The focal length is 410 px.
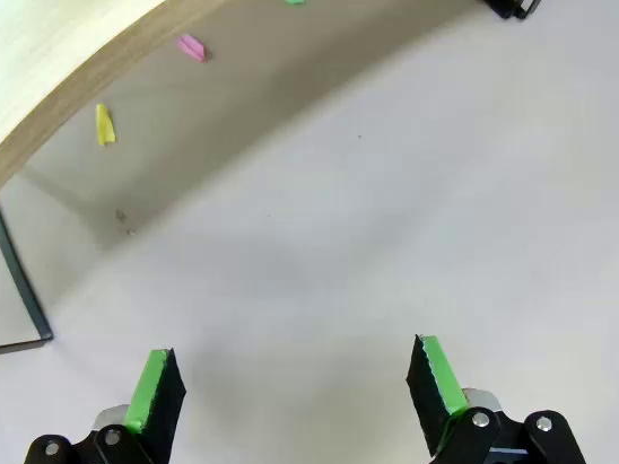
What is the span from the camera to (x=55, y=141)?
0.258 m

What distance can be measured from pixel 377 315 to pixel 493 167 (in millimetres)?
115

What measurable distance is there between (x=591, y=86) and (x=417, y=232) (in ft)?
0.586

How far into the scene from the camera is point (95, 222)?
9.73 inches

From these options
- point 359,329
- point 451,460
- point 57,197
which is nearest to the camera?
point 451,460

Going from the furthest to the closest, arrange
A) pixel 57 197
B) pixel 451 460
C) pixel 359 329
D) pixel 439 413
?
1. pixel 57 197
2. pixel 359 329
3. pixel 439 413
4. pixel 451 460

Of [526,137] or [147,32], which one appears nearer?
[147,32]

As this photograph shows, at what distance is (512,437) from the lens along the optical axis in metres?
0.089

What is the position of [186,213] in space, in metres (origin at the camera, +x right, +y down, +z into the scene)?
(-0.075, -0.011, 0.243)

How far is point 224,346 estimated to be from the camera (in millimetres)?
232

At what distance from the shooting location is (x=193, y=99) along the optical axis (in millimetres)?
252

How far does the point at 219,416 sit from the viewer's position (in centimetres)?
22.7

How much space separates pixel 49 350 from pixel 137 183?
0.135 m

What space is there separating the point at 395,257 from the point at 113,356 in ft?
0.617

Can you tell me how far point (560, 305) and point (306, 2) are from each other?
261 millimetres

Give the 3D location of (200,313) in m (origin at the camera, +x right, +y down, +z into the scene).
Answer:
(-0.065, 0.048, 0.236)

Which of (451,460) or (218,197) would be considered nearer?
(451,460)

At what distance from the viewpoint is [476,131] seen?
23.7cm

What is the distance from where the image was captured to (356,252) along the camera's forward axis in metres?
0.234

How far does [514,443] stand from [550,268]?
17.2 cm

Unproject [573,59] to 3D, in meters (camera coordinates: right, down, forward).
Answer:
(0.194, -0.129, 0.239)

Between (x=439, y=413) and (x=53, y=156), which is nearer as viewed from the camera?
(x=439, y=413)

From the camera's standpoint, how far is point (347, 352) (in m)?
0.227
